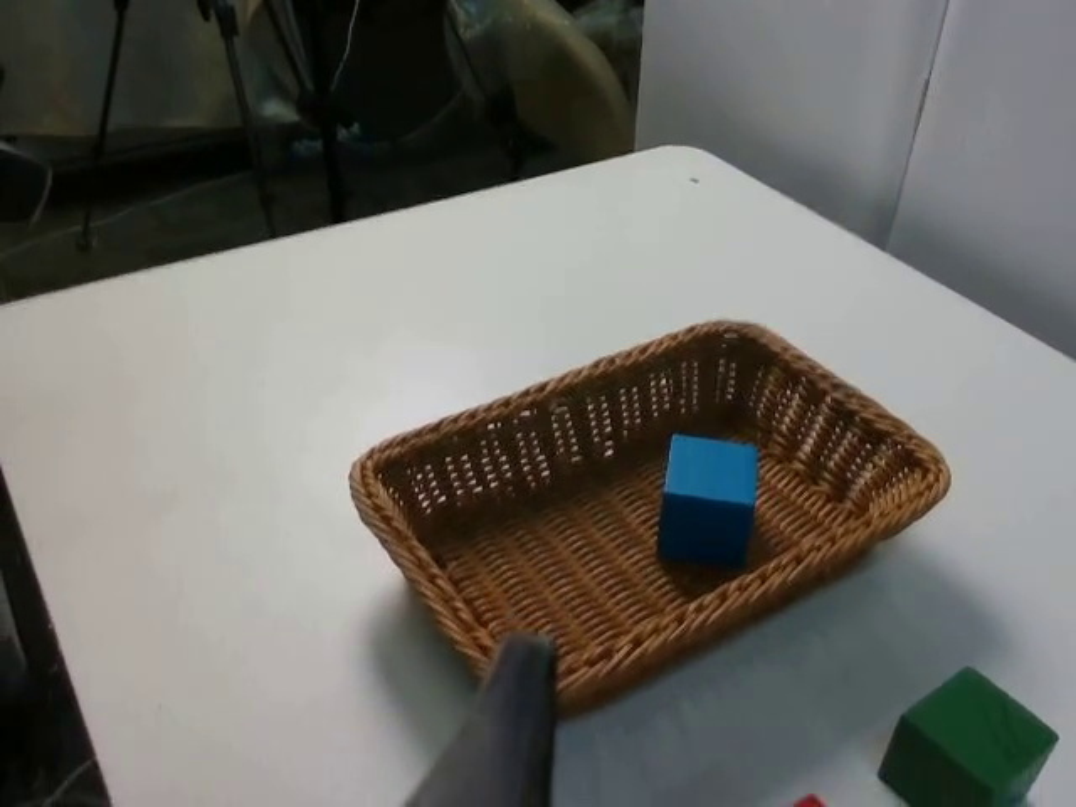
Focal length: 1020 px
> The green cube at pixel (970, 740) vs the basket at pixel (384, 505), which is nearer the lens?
Closer: the green cube
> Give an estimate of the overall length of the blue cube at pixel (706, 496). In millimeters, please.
Best guess, 70 millimeters.
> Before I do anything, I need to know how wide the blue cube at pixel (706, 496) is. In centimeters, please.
The blue cube at pixel (706, 496): about 5 centimeters.
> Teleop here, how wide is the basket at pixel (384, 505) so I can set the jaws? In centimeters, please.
Close to 18 centimeters.
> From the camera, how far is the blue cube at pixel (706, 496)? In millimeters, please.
About 548 millimeters.
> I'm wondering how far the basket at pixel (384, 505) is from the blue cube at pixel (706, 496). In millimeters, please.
171 millimeters
